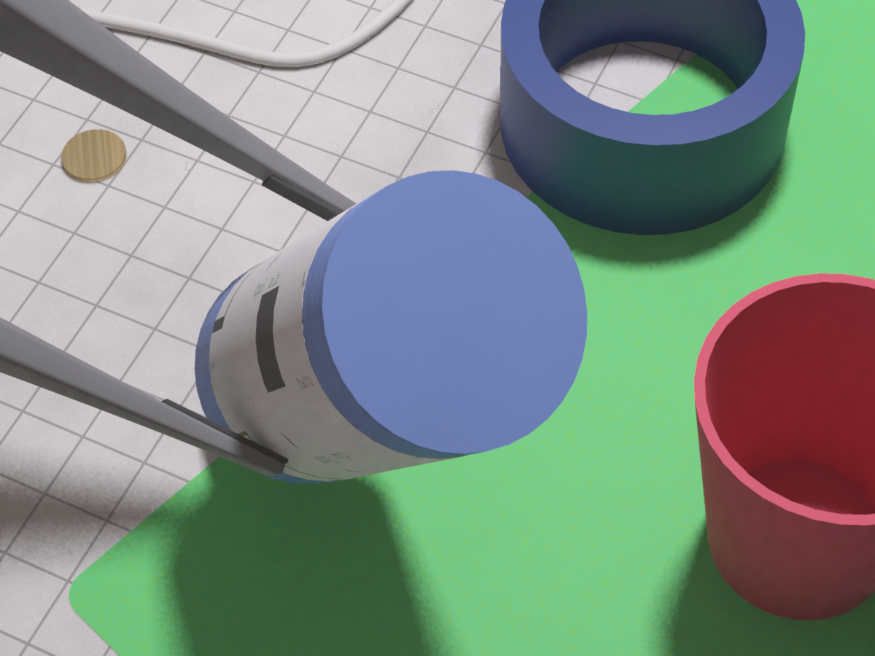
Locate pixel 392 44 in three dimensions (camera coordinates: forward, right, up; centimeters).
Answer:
(68.1, -1.6, 10.4)

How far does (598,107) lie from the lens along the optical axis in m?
0.599

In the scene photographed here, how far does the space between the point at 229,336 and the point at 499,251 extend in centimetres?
9.0

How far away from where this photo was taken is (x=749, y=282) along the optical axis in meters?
0.618

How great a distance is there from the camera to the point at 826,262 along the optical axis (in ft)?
2.039

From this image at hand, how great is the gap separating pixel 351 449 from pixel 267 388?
29 millimetres

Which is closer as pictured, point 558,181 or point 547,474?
point 547,474

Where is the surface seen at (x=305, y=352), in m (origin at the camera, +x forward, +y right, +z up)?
(0.427, -0.031, -0.006)

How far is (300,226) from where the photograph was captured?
0.635m

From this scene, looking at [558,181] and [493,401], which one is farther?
[558,181]

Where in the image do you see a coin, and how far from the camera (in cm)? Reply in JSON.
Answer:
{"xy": [93, 155], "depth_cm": 65.2}

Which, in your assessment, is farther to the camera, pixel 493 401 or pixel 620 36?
pixel 620 36

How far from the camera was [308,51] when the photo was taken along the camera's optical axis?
2.209 ft

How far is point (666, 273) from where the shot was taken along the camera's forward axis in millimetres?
620

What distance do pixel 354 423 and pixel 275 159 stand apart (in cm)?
10.0

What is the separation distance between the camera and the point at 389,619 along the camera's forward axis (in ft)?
1.812

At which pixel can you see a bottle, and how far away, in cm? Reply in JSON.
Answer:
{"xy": [399, 332], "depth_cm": 41.9}

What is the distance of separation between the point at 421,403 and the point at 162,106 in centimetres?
12.0

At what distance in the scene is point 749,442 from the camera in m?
0.561
